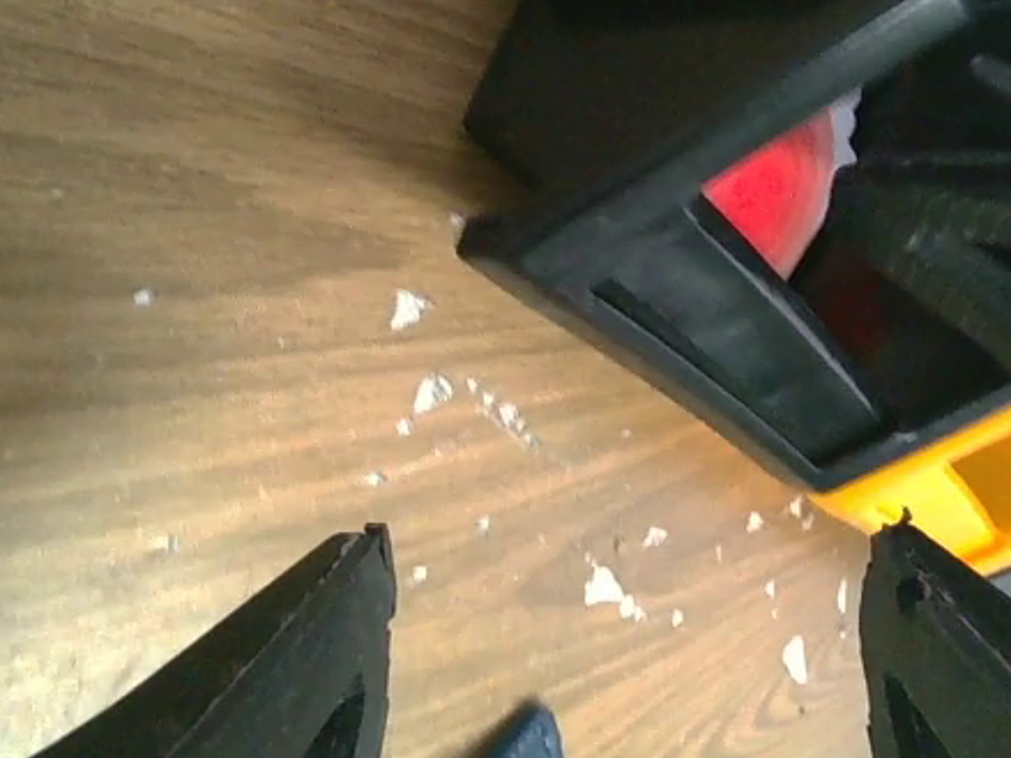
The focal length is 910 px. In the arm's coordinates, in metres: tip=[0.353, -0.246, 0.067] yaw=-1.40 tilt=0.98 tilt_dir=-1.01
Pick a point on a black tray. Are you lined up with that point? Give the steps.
Black tray: at (738, 3)
Spot straight below the gripper: (306, 478)
Error right in the image ≈ 0.032 m
Error up in the image ≈ 0.063 m
Image right, in the arm's axes = (cos(yaw), sin(yaw)) = (cos(-1.40), sin(-1.40)) = (0.170, -0.985)
Image up, in the arm's axes = (-sin(yaw), cos(yaw)) = (0.985, 0.170)
Move = error right * image right + error up * image up = 0.032 * (0.170, -0.985) + 0.063 * (0.985, 0.170) = (0.067, -0.021) m
Goal = tip + move = (0.353, -0.246) + (0.067, -0.021) = (0.420, -0.267) m
Length of the move = sqrt(0.067^2 + (-0.021)^2) = 0.070 m
Lined up (within 0.02 m)? 0.070 >= 0.02, so no
